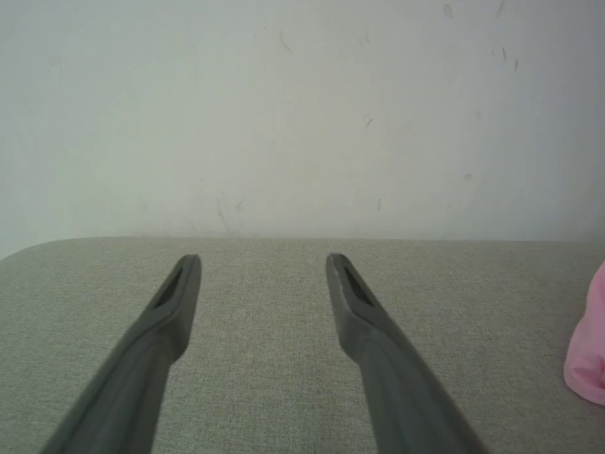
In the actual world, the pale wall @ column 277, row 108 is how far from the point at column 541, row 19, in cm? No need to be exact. about 34 cm
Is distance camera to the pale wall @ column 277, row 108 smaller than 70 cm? yes
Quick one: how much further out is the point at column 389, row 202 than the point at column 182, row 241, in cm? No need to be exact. about 12 cm
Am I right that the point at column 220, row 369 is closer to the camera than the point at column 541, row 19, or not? yes
